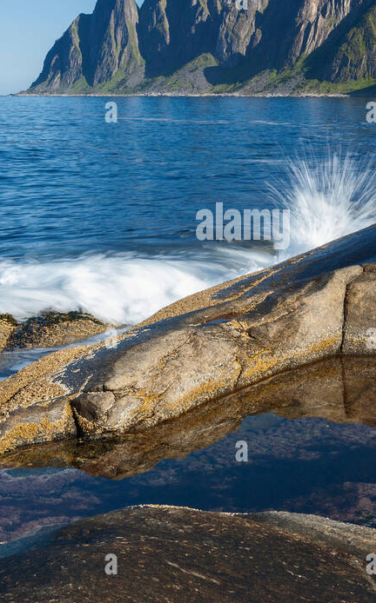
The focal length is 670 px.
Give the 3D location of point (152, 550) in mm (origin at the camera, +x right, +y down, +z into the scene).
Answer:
(-274, 2003, 5572)

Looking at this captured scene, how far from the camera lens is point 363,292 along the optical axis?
1154 centimetres

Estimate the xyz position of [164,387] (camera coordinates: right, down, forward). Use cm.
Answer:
(-33, 123, 989)

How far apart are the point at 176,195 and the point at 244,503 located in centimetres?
2887

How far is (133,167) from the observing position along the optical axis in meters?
48.7

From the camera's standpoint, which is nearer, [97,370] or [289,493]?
[289,493]

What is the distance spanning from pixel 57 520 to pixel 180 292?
1179 centimetres

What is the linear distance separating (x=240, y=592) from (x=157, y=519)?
1438 millimetres

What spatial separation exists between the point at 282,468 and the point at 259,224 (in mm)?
19530

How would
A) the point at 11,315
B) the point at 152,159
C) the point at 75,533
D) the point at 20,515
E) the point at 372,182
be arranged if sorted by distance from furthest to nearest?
the point at 152,159, the point at 372,182, the point at 11,315, the point at 20,515, the point at 75,533

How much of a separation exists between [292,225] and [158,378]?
17912mm

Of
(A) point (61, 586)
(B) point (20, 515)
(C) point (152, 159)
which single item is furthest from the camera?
(C) point (152, 159)

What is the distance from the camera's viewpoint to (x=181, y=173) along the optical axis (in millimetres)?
44546

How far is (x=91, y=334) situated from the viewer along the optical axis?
50.0 ft

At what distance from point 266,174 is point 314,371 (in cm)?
3303

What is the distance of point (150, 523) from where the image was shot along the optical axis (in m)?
6.20

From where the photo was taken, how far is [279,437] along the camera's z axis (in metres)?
9.20

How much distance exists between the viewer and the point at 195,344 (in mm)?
10480

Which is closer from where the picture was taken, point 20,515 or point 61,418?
point 20,515

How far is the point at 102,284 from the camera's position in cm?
1896

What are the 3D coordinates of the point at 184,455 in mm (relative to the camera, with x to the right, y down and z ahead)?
(-27, 2006, 8916)

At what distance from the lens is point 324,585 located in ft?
17.3

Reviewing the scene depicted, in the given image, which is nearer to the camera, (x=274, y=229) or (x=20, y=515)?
(x=20, y=515)
